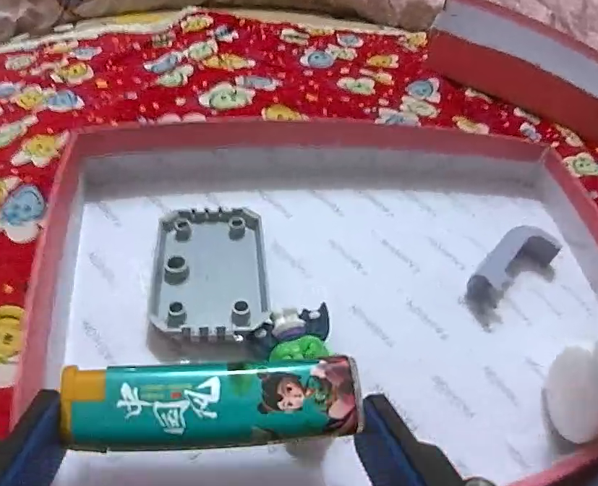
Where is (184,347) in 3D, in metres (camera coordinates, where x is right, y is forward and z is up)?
(-0.042, 0.157, -0.039)

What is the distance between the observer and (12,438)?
76 mm

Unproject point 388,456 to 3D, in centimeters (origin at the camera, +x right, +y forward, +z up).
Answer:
(2.3, 9.3, -4.8)

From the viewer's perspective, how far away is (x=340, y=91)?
352 millimetres

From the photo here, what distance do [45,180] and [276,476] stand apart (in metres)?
0.191

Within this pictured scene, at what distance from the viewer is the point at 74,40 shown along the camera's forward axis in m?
0.426

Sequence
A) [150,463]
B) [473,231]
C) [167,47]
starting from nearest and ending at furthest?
[150,463]
[473,231]
[167,47]

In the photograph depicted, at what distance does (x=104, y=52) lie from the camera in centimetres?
39.5

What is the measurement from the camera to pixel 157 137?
199 millimetres

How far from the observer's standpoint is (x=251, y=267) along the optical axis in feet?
0.596

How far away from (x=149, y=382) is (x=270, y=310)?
0.066 m

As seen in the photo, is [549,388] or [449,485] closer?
[449,485]

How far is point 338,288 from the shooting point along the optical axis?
19.0cm

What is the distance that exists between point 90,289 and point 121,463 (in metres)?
0.074

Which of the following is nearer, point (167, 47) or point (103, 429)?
point (103, 429)

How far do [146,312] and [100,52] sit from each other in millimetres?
352

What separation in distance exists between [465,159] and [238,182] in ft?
0.442

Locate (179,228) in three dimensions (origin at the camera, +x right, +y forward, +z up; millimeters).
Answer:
(-51, 185, 6)

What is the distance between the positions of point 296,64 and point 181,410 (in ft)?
1.234

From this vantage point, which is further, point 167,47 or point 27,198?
point 167,47

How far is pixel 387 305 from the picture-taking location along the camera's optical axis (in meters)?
0.188

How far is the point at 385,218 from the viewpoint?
225mm

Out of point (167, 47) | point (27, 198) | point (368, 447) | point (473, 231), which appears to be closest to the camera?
point (368, 447)
